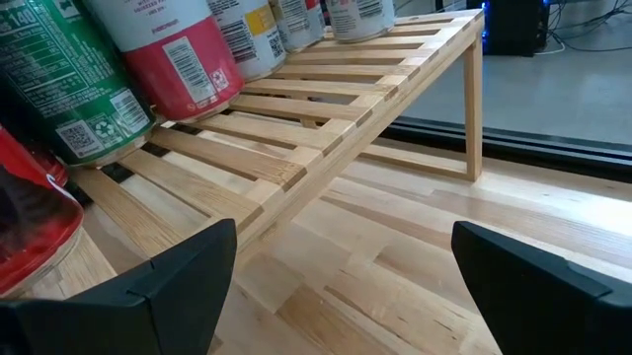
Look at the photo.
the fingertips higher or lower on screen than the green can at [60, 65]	lower
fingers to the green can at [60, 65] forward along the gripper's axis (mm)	79
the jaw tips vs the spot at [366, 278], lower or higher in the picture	higher
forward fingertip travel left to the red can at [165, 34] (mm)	112
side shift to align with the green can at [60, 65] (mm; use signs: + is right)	-147
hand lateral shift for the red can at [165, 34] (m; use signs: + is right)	-0.105
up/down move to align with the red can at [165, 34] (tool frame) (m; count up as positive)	0.070
